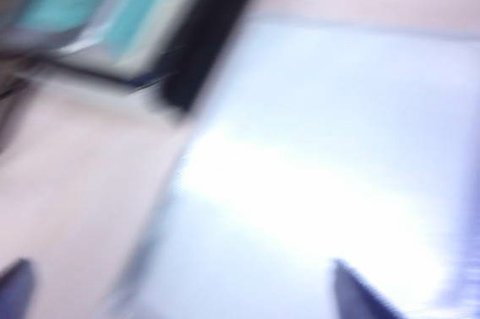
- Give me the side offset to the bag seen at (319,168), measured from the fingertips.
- right 3.4in
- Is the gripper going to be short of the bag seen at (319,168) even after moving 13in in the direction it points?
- no
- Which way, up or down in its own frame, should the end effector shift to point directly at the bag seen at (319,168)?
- down
